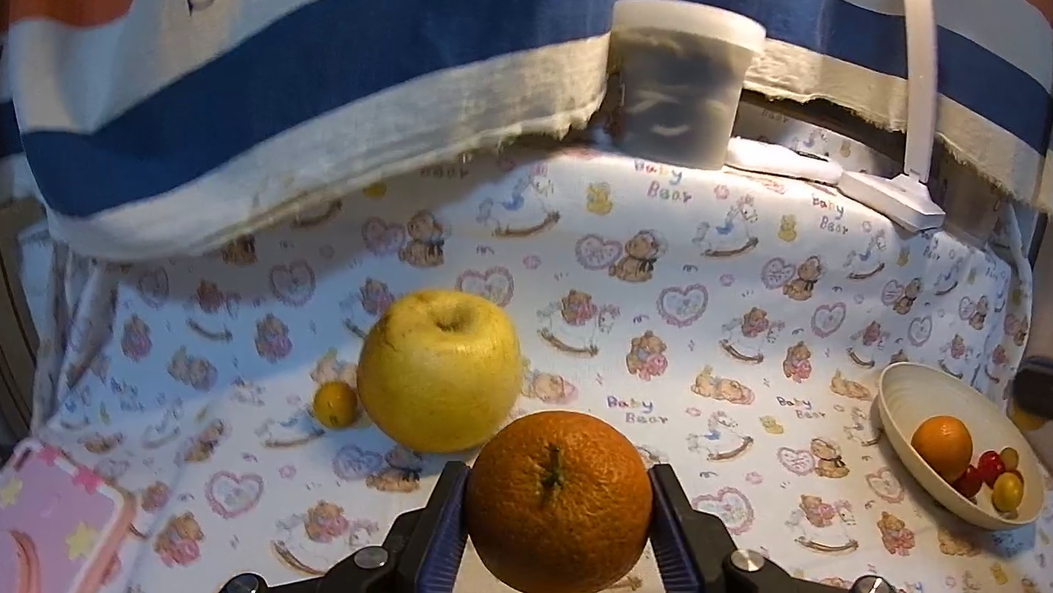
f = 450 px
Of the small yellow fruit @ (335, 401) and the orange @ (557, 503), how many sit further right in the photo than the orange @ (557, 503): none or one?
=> None.
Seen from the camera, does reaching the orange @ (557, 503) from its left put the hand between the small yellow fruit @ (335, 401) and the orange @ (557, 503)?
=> Yes.
